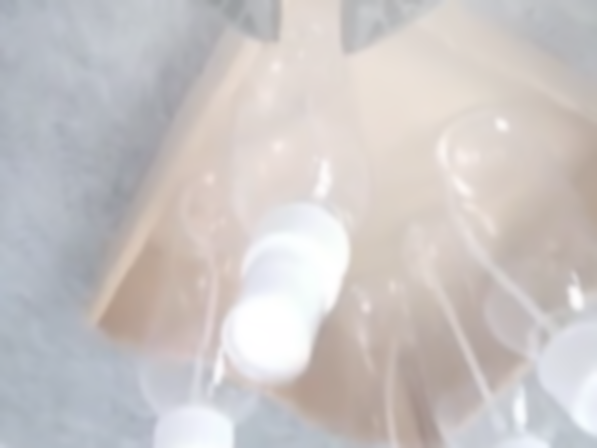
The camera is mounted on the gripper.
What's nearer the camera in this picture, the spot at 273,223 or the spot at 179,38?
The spot at 273,223
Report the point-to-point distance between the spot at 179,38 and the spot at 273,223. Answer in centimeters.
13 cm
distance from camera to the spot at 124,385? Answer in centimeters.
39 cm
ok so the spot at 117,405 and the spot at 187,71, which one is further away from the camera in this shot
The spot at 117,405
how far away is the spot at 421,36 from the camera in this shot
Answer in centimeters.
28 cm
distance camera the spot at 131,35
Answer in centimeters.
28 cm
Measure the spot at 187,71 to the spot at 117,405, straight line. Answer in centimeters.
20 cm
